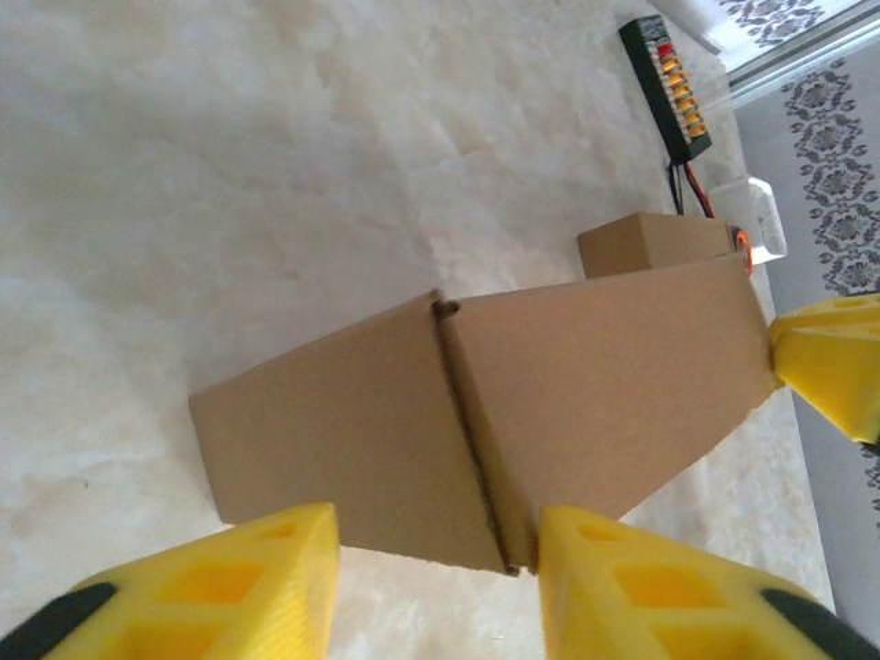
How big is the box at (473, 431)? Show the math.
Actual size ≈ 19.9 cm
Endpoints: (206, 464), (767, 395)
Size in pixels = sqrt((767 - 206)^2 + (464 - 395)^2) = 565 px
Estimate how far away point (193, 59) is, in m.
0.24
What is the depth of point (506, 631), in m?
0.29
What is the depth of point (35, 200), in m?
0.19
